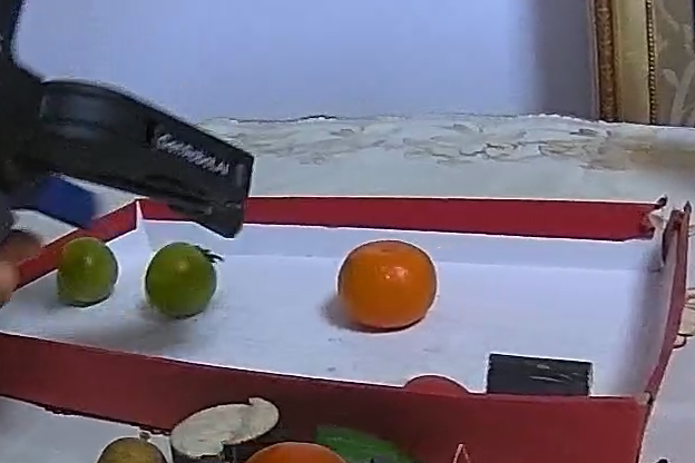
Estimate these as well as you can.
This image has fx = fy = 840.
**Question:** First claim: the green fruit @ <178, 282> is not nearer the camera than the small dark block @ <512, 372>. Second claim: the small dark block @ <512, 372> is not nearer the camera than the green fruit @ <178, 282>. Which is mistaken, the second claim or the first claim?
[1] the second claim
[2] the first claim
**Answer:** 1

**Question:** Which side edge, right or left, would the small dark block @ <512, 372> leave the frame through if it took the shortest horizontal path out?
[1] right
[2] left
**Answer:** 1

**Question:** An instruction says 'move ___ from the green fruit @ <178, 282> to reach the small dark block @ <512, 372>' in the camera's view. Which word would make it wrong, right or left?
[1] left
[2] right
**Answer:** 1

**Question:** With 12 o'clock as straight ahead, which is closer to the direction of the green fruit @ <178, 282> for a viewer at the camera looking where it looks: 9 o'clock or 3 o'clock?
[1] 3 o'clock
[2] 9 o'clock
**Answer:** 2

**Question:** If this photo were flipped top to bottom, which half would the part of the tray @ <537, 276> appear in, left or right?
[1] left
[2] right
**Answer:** 2

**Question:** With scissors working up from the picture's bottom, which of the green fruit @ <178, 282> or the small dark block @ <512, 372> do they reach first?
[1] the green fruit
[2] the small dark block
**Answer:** 2

